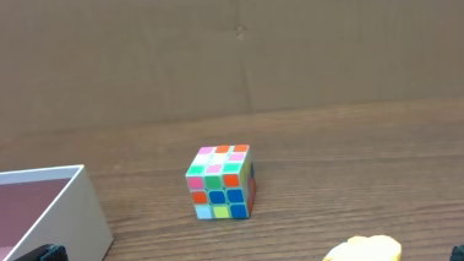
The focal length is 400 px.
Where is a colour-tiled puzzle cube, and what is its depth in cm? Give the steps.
Location: (219, 177)
Edges: (218, 146), (223, 217)
Size in the image = sqrt((223 - 218)**2 + (217 - 146)**2) = 71 px
Physical size ~ 7.4 cm
Depth = focal length * physical size / size in the image = 400 * 7.4 / 71 = 41.7 cm
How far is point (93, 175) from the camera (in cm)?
54.1
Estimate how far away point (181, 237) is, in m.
0.397
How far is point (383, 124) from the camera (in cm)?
54.2
